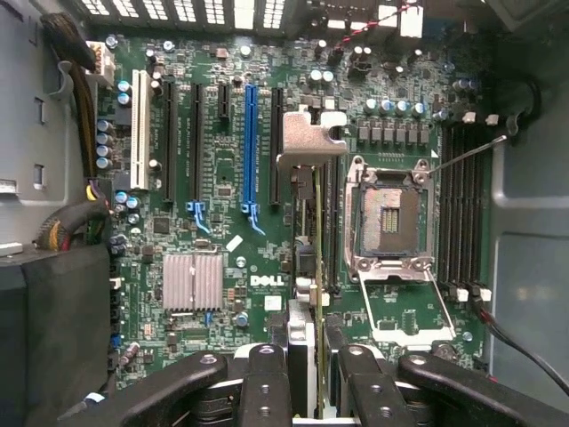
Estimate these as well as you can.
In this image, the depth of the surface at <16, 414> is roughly 15.0 centimetres.
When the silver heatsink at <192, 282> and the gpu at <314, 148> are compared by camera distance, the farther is the silver heatsink.
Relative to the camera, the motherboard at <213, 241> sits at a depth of 27.3 centimetres.
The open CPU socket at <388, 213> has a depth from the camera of 28.8 centimetres.
